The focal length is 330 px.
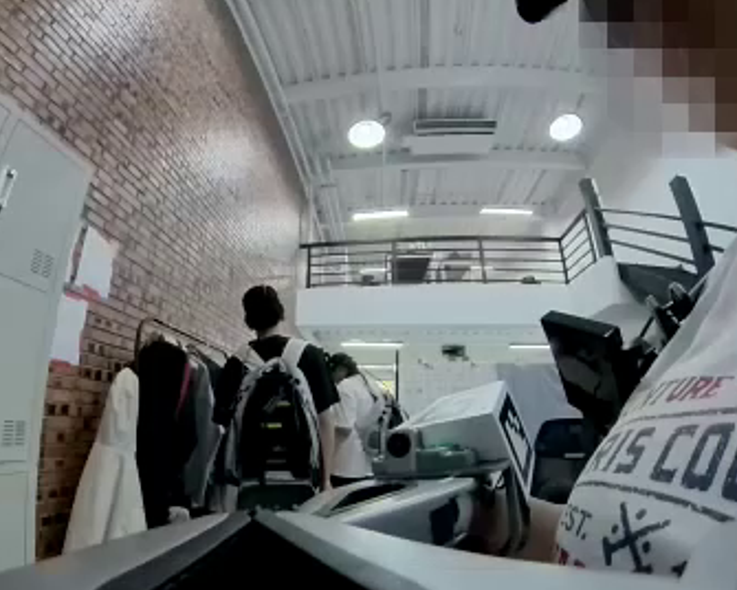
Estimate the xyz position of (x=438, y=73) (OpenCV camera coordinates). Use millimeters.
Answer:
(1192, -3209, 4822)

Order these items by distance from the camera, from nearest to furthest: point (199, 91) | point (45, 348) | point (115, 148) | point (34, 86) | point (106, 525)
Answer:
point (45, 348) → point (106, 525) → point (34, 86) → point (115, 148) → point (199, 91)

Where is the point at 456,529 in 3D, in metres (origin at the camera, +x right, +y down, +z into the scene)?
(0.055, 0.118, 0.156)

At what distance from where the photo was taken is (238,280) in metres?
2.92

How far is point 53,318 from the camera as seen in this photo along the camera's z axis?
1.977ft

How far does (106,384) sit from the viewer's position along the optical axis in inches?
46.32

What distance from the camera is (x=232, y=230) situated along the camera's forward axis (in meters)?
2.84

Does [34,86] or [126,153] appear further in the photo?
[126,153]

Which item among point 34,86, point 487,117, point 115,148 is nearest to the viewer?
point 34,86

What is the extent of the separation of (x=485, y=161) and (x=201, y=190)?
5345 mm

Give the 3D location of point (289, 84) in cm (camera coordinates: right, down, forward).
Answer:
(-98.3, -325.3, 477.6)

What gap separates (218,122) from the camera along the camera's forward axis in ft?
8.88

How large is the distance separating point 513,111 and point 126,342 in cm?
638.2

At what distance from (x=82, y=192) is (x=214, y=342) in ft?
5.90

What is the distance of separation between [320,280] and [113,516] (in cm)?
470.5

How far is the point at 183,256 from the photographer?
201.2 centimetres

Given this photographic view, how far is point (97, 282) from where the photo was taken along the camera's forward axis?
1.22 meters

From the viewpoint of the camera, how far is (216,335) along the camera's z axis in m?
2.39

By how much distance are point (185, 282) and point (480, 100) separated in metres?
5.38

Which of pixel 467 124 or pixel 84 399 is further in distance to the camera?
pixel 467 124

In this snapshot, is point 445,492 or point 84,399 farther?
point 84,399

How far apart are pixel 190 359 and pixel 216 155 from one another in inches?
83.34

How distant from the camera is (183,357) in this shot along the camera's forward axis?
1.22 metres
